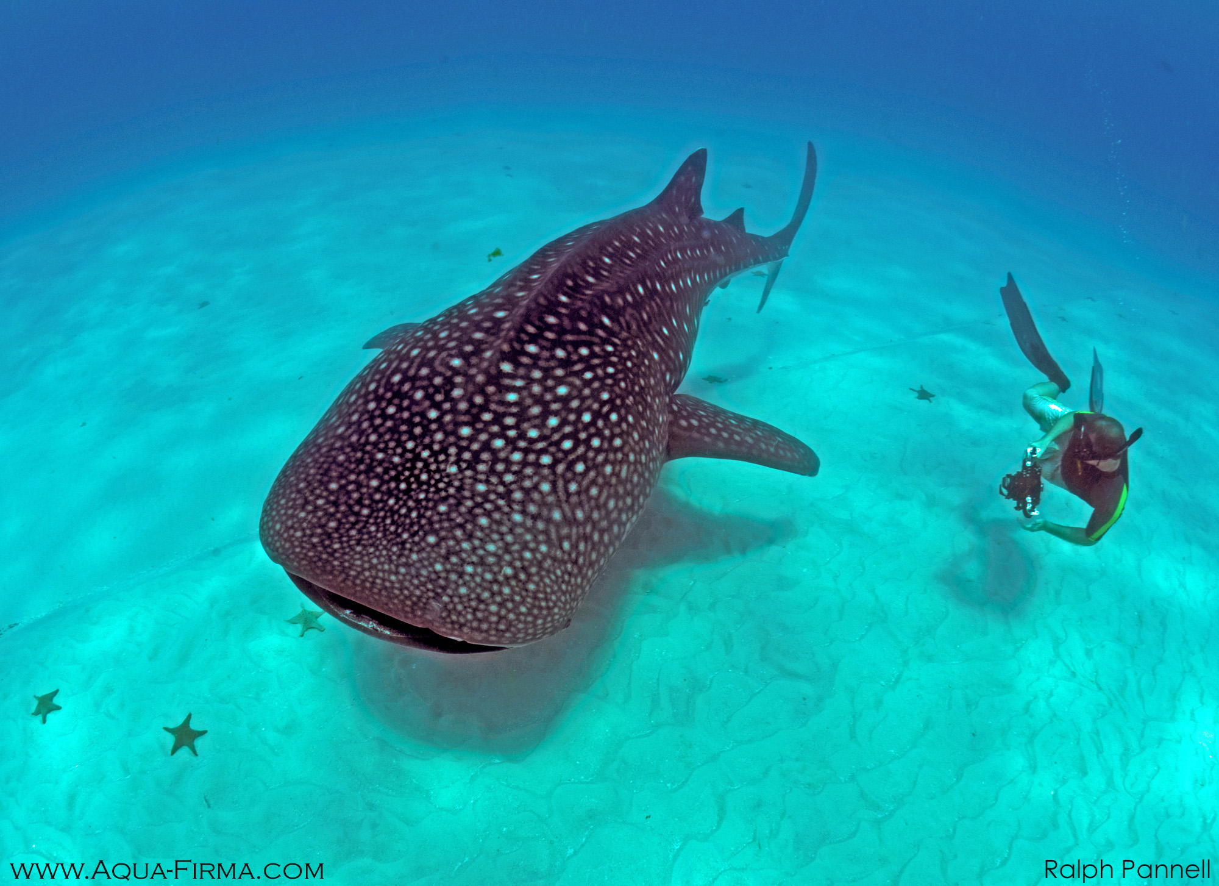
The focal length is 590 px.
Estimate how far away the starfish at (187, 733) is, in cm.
406.6
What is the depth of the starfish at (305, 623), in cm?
471.9
